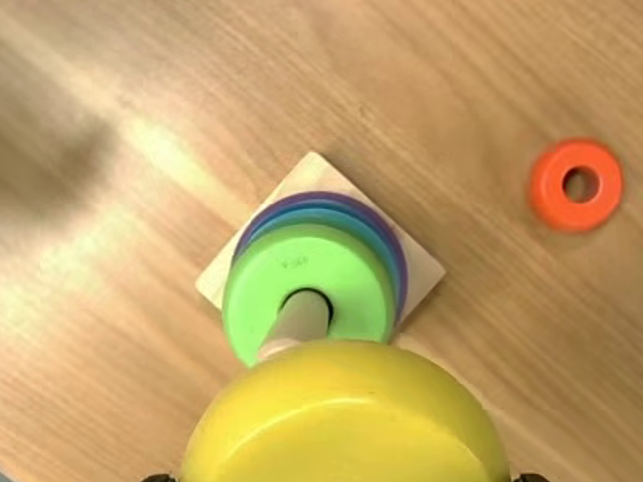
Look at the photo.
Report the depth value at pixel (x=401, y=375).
8.5 centimetres.

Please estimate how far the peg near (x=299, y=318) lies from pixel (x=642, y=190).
21.5 centimetres.

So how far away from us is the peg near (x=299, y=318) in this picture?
16.8 centimetres.

